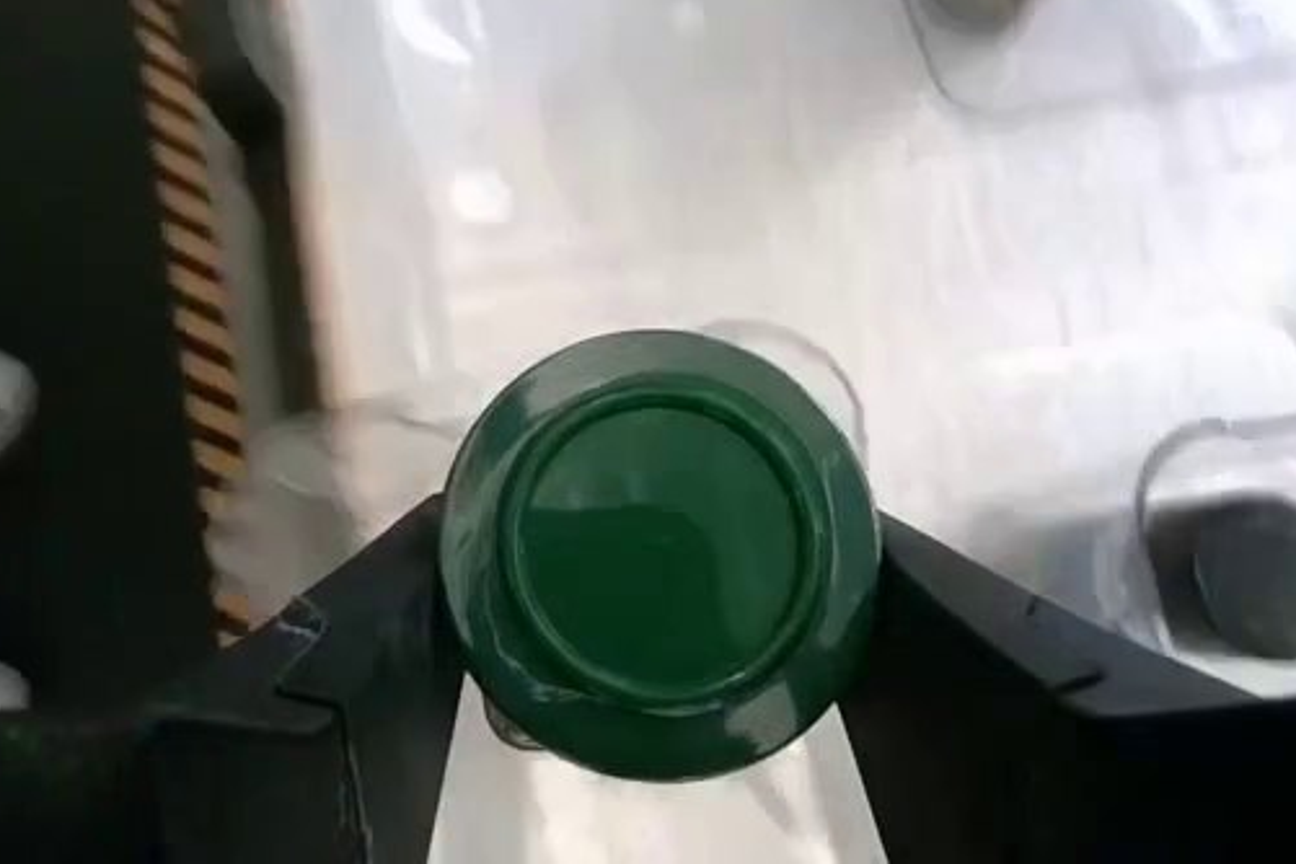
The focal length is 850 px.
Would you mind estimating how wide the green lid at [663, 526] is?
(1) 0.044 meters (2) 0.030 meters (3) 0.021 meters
(1)
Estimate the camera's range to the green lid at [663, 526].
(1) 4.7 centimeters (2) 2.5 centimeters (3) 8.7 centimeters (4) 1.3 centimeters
(3)
